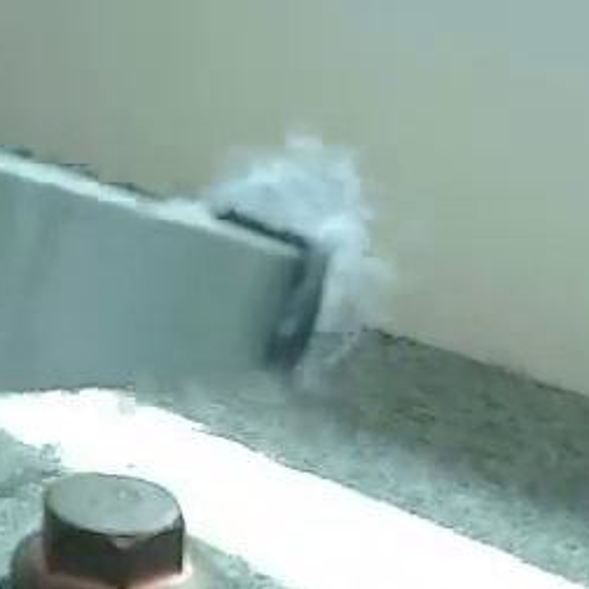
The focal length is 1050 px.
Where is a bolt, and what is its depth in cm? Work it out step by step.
Location: (113, 529)
Edge pixels: (43, 532), (183, 532)
Apparent span = 183 - 43 = 140 px
Real span: about 1.5 cm
Depth = focal length * real span / apparent span = 1050 * 1.5 / 140 = 11.2 cm
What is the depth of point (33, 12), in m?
0.590
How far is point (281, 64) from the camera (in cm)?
50.7
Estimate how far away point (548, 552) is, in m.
0.365
